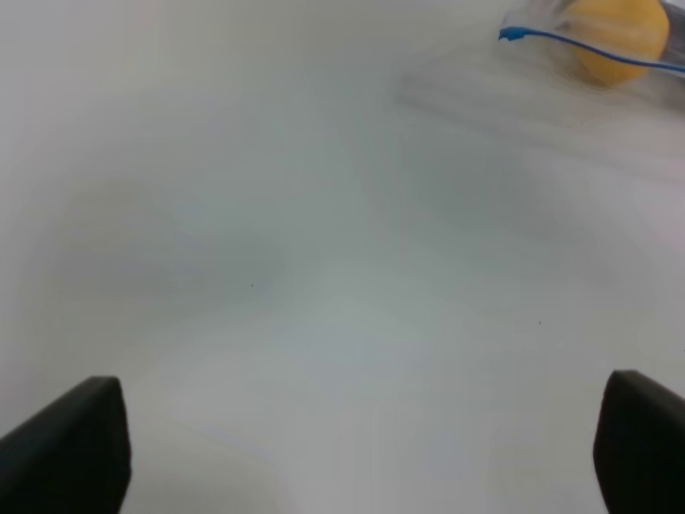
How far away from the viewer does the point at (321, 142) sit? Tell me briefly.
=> Measured from the camera, the point at (321, 142) is 51.1cm away.
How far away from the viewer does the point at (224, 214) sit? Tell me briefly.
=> Measured from the camera, the point at (224, 214) is 46.2cm away.
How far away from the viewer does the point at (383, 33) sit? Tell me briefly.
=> Measured from the camera, the point at (383, 33) is 60.0cm away.
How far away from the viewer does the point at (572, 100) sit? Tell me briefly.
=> Measured from the camera, the point at (572, 100) is 56.5cm away.
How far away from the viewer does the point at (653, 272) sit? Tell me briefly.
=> Measured from the camera, the point at (653, 272) is 46.1cm away.
